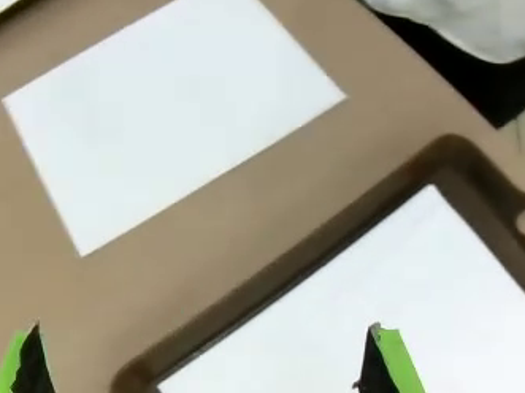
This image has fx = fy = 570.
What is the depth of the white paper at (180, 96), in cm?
58.4
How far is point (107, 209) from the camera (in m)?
0.528
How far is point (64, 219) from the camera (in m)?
0.529
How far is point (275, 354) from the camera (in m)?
0.448
